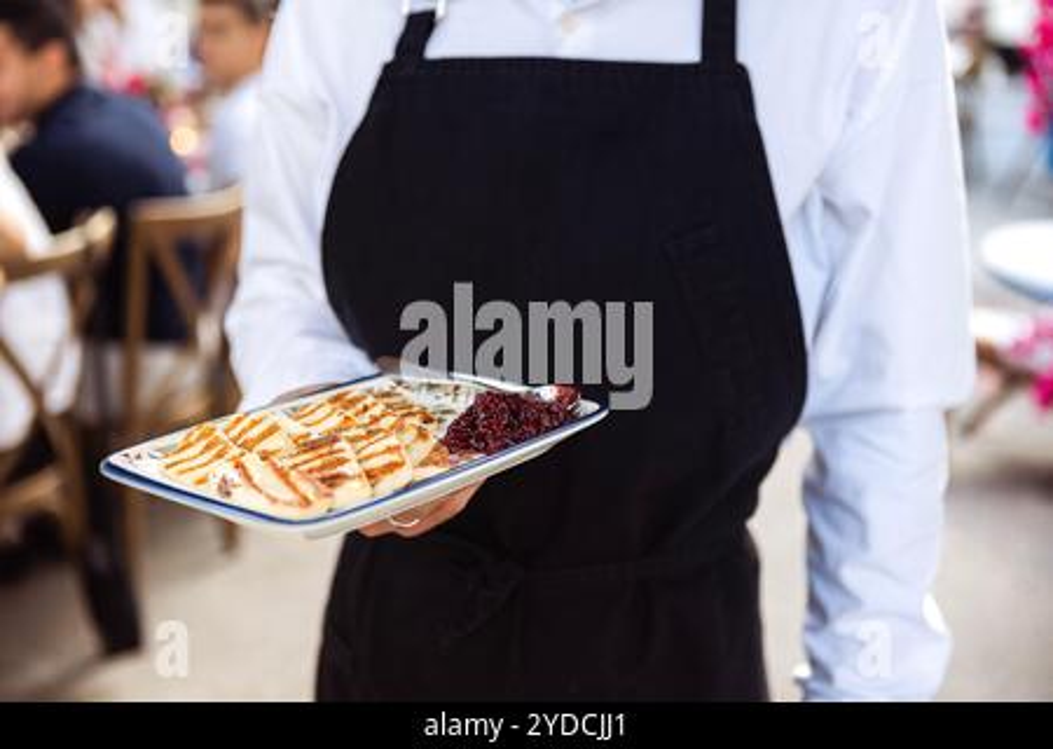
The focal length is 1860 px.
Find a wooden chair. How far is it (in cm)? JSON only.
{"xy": [197, 314], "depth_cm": 323.4}
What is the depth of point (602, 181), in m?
1.379
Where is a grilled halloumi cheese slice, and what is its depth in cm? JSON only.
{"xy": [274, 488], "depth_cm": 120.9}
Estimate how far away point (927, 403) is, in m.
1.382
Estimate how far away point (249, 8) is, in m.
3.970
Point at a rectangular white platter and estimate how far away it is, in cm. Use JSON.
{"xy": [368, 511], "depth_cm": 118.4}
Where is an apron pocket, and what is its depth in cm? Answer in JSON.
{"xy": [719, 324], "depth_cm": 138.2}
